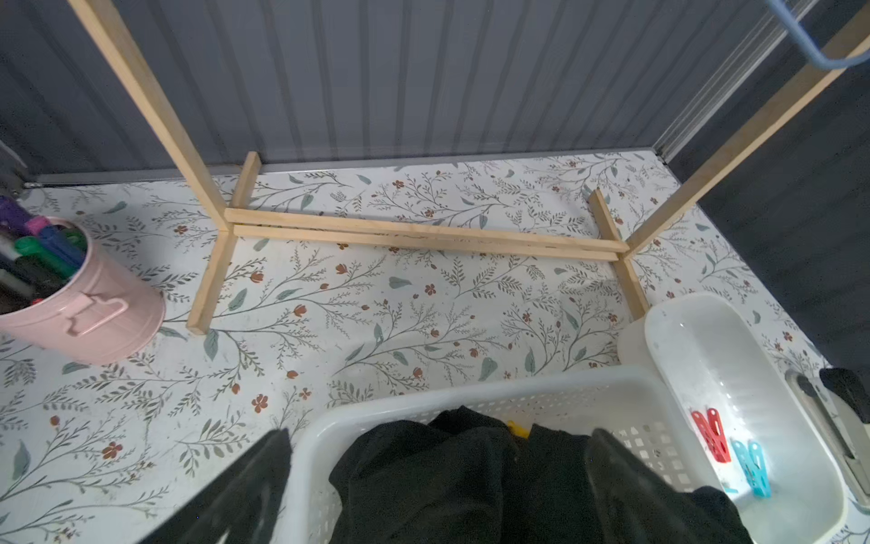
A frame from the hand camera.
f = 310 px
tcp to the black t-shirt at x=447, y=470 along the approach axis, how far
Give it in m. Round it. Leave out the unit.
0.06
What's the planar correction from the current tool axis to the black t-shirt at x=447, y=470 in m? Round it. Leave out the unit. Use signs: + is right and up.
(0.01, -0.11)
